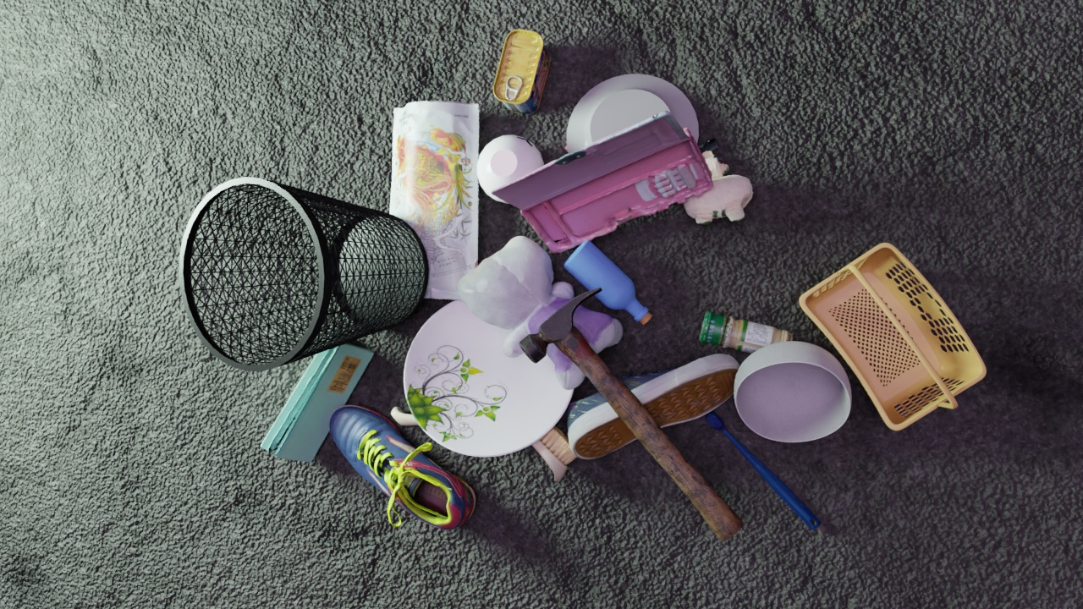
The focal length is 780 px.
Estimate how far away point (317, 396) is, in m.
1.046
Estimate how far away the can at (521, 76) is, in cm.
104.8
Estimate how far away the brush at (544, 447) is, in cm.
103.9
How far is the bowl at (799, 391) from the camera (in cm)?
93.4
